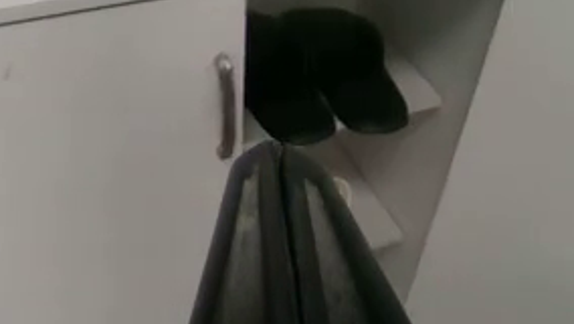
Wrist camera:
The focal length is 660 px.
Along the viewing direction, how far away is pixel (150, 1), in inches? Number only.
16.5

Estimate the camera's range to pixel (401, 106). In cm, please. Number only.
69.7

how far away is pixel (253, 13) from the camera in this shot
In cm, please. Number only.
78.3

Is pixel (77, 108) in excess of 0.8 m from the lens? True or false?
false

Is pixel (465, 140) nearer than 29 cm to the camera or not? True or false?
false

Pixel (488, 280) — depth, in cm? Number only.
79.1

